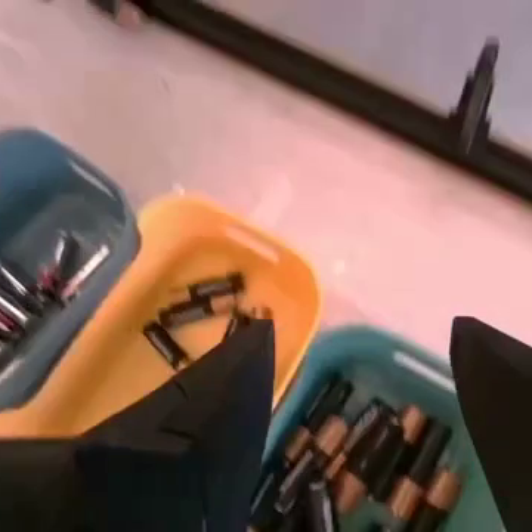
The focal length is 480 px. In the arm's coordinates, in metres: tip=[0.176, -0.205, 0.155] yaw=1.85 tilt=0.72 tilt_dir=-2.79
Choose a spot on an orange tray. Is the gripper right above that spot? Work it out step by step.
Orange tray: pixel (200, 244)
Spot straight below the gripper: (359, 400)
Gap right in the picture ≈ -0.085 m
Gap up in the picture ≈ 0.082 m
Picture right, in the arm's axes = (cos(yaw), sin(yaw)) = (cos(1.85), sin(1.85)) = (-0.276, 0.961)
Picture up, in the arm's axes = (-sin(yaw), cos(yaw)) = (-0.961, -0.276)
Move = gap right · picture right + gap up · picture up = -0.085 · (-0.276, 0.961) + 0.082 · (-0.961, -0.276) = (-0.055, -0.104) m
Goal = tip + move = (0.176, -0.205) + (-0.055, -0.104) = (0.121, -0.309) m
Length of the move = √((-0.055)² + (-0.104)²) = 0.118 m
Lined up (within 0.02 m)? 0.118 ≥ 0.02, so no
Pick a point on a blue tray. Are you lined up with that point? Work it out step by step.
Blue tray: pixel (49, 194)
Spot straight below the gripper: (359, 400)
Gap right in the picture ≈ -0.184 m
Gap up in the picture ≈ 0.120 m
Picture right, in the arm's axes = (cos(yaw), sin(yaw)) = (cos(1.85), sin(1.85)) = (-0.276, 0.961)
Picture up, in the arm's axes = (-sin(yaw), cos(yaw)) = (-0.961, -0.276)
Move = gap right · picture right + gap up · picture up = -0.184 · (-0.276, 0.961) + 0.120 · (-0.961, -0.276) = (-0.065, -0.210) m
Goal = tip + move = (0.176, -0.205) + (-0.065, -0.210) = (0.111, -0.415) m
Length of the move = √((-0.065)² + (-0.210)²) = 0.220 m
Lined up (within 0.02 m)? 0.220 ≥ 0.02, so no
